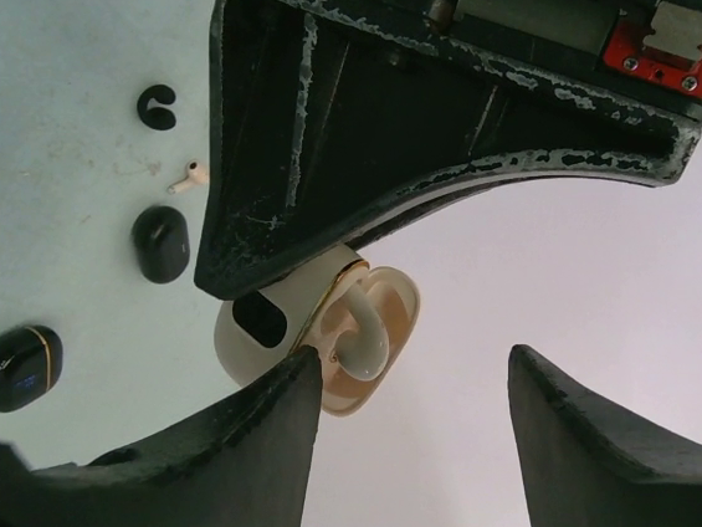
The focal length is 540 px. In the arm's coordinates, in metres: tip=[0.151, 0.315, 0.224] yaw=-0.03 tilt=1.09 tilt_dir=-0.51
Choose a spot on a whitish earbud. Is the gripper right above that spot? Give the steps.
Whitish earbud: pixel (363, 347)
Going straight down, the gripper lands at: (365, 323)
Offset right in the picture ≈ -0.006 m
Offset up in the picture ≈ -0.009 m
Picture right, in the arm's axes = (cos(yaw), sin(yaw)) = (cos(-0.03), sin(-0.03)) = (1.000, -0.030)
Picture up, in the arm's axes = (-sin(yaw), cos(yaw)) = (0.030, 1.000)
Move = offset right × picture right + offset up × picture up = -0.006 × (1.000, -0.030) + (-0.009) × (0.030, 1.000) = (-0.006, -0.009) m
Target = tip + move = (0.151, 0.315) + (-0.006, -0.009) = (0.145, 0.306) m
Length of the move = √((-0.006)² + (-0.009)²) = 0.011 m
Lined up (within 0.02 m)? 0.011 < 0.02, so yes
